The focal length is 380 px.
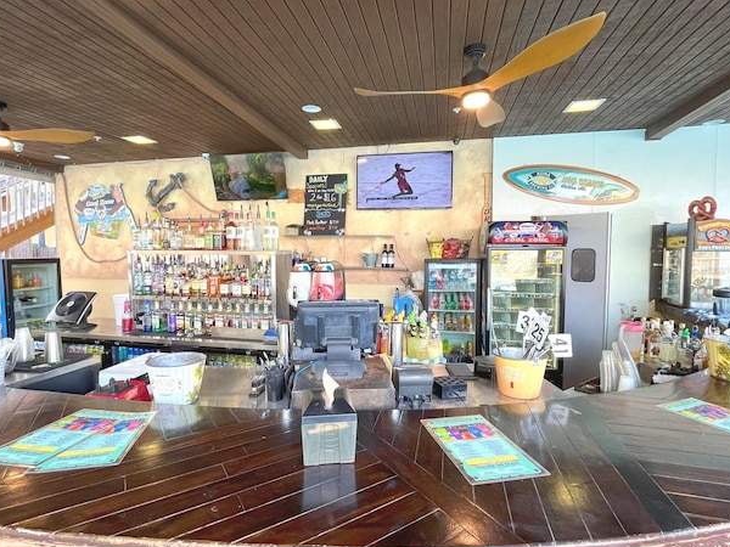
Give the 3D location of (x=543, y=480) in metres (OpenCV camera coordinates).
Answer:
(0.47, 0.54, 1.02)

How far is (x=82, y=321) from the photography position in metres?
4.74

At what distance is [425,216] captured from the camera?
5.24 meters

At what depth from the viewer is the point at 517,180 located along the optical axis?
4953 millimetres

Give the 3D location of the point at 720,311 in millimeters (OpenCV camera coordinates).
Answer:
(3289, 352, 3625)

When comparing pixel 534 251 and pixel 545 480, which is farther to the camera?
pixel 534 251

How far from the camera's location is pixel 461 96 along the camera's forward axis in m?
2.81

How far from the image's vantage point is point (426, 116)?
408 centimetres

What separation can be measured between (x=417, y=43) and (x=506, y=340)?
3.61 meters

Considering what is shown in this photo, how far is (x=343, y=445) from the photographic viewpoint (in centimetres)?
109

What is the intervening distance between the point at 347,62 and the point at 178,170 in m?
4.09

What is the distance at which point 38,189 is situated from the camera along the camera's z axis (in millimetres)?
7787

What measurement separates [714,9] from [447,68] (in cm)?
160

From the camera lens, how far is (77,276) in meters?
6.38

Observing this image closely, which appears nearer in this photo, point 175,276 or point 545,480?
point 545,480

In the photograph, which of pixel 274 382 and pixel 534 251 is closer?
pixel 274 382

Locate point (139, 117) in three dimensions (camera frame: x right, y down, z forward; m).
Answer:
(-2.44, -1.69, 4.09)

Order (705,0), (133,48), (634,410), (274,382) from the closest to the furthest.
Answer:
(634,410) < (274,382) < (705,0) < (133,48)

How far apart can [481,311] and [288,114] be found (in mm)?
3168

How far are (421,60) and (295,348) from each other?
2342mm

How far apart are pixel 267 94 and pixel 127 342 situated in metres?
3.11

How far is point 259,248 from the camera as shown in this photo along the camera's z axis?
4.47 m

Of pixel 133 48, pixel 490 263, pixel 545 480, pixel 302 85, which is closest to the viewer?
pixel 545 480
